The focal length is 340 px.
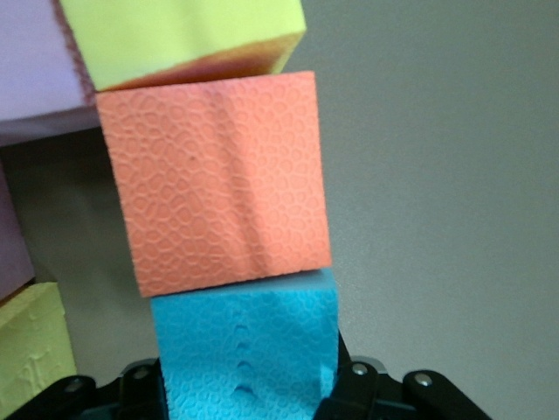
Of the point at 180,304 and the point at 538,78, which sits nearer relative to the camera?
the point at 180,304

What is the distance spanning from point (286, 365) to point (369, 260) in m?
0.083

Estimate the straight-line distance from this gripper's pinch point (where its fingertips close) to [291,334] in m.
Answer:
0.061

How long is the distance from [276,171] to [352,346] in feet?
0.424

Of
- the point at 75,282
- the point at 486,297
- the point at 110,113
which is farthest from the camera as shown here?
the point at 486,297

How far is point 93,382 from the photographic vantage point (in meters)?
0.106

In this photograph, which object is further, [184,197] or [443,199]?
[443,199]

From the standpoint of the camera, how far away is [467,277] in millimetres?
186

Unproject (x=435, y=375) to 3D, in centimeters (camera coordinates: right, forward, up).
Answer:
(4.8, 10.5, -5.1)

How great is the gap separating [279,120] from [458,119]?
116 millimetres

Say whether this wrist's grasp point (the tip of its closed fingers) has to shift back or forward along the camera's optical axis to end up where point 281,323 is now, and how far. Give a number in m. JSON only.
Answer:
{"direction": "back", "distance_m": 0.057}

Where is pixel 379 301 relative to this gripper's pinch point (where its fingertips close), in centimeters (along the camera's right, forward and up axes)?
(6.3, 1.8, 1.1)

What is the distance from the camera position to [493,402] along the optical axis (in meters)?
0.208

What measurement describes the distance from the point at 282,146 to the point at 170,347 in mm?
70

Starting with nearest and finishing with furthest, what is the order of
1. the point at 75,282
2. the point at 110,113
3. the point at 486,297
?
the point at 110,113
the point at 75,282
the point at 486,297

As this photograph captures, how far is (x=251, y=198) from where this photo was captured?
0.321 feet

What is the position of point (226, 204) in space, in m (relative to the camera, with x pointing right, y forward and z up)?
(-0.016, 0.097, 0.002)

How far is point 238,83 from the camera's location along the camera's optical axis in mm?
92

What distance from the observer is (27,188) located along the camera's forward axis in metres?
0.145

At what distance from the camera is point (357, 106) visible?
15.8cm

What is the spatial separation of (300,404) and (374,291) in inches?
3.24

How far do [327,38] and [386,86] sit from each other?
35 millimetres

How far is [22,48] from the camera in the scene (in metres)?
0.088

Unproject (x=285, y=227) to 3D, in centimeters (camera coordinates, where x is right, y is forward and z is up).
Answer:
(0.1, 10.1, -0.5)

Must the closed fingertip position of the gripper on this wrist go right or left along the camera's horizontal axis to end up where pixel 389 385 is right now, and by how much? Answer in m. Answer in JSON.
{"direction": "right", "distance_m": 0.047}

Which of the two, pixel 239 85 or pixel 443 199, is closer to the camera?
pixel 239 85

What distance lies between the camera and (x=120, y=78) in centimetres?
8.9
